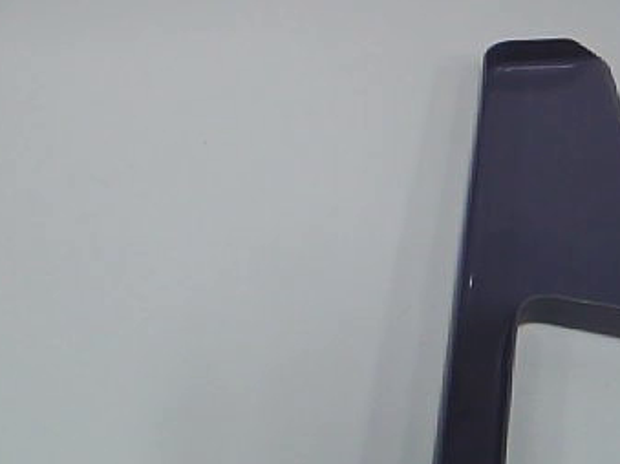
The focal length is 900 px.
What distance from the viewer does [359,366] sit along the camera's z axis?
0.408 m

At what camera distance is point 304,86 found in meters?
0.516

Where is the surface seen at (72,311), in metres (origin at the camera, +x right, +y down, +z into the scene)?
(-0.110, 0.037, 0.420)

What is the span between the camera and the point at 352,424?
0.391m

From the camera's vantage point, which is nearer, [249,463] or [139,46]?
[249,463]

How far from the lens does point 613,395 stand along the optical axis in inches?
15.90

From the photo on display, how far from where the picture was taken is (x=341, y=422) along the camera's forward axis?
0.391 metres

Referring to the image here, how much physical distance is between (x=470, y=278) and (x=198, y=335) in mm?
131

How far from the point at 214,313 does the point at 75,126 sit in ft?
0.475

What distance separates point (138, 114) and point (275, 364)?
17.4 cm

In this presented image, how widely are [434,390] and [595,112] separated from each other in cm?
20.1

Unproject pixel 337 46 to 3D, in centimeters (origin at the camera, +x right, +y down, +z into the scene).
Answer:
(1.7, -11.2, 53.9)

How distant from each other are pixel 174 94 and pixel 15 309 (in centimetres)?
15.7

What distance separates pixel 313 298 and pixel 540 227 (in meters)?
0.122

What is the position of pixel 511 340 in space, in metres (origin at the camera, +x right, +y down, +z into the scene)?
(0.089, 0.048, 0.407)

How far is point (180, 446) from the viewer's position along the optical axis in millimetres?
382

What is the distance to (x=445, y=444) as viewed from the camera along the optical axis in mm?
379

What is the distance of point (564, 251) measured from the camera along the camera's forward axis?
17.62 inches

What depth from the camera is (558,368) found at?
41.1cm
